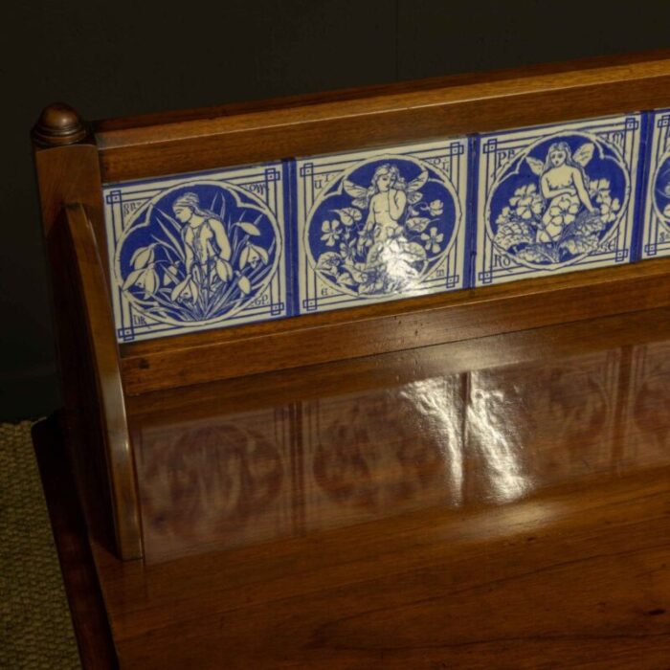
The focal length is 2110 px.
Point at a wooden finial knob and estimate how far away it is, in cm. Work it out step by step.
Pixel: (58, 125)
Endpoints: (33, 128), (85, 124)
Size in pixels = √((85 - 33)² + (128 - 124)²) = 52 px
Real size ≈ 4.5 cm
Depth = focal length × real size / size in pixels = 2110 × 4.5 / 52 = 182.6 cm
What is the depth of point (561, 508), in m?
1.780
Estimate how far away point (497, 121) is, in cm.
193.1
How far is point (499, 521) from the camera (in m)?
1.768
